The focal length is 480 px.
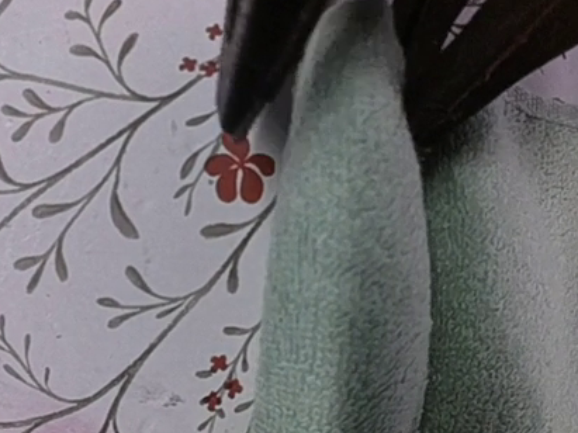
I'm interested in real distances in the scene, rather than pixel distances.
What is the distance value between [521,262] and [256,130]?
0.221 ft

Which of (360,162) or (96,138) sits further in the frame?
(96,138)

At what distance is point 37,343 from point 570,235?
129 millimetres

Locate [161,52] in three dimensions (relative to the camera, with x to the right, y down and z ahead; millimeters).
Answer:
(-30, -38, 104)

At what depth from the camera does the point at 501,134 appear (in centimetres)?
10.5

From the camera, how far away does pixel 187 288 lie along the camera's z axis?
9.9 centimetres

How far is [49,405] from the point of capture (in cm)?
9.0

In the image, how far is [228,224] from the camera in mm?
103

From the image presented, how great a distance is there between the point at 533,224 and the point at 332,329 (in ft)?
0.202

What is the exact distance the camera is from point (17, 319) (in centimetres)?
9.1

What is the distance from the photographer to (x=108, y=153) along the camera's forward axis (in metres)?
0.099

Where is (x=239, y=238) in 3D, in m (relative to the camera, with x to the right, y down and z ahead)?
(-0.011, 0.005, 0.103)

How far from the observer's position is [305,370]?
0.244 feet

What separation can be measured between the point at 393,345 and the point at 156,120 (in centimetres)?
6.8

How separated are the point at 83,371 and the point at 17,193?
41 millimetres

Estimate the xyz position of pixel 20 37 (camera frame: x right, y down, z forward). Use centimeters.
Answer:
(-6.5, -4.3, 9.8)

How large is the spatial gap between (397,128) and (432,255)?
31 millimetres

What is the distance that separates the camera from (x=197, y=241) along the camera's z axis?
10.1 cm

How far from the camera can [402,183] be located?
0.256ft

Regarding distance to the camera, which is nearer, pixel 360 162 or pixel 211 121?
pixel 360 162
